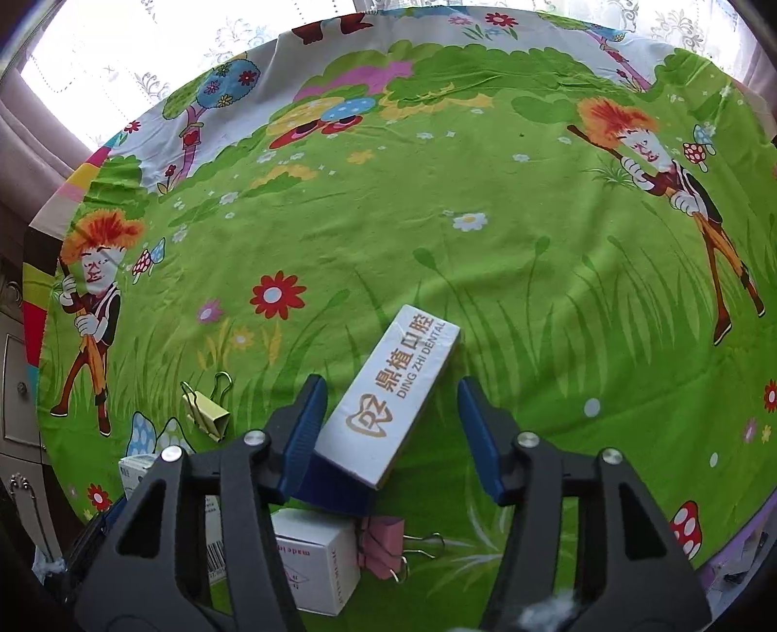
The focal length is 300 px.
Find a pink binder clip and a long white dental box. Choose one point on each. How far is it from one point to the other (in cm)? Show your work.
Pink binder clip: at (386, 547), depth ~ 10.6 cm
Long white dental box: at (391, 396), depth ~ 11.5 cm
Gap in the image plane ~ 7.8 cm
Depth gap = 11.5 - 10.6 = 0.9 cm
Straight-line distance = sqrt(gap in the image plane**2 + depth gap**2) = sqrt(7.8**2 + 0.9**2) = 7.9 cm
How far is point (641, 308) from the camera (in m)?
0.132
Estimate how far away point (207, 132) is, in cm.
29.4
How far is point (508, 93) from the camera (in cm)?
22.4
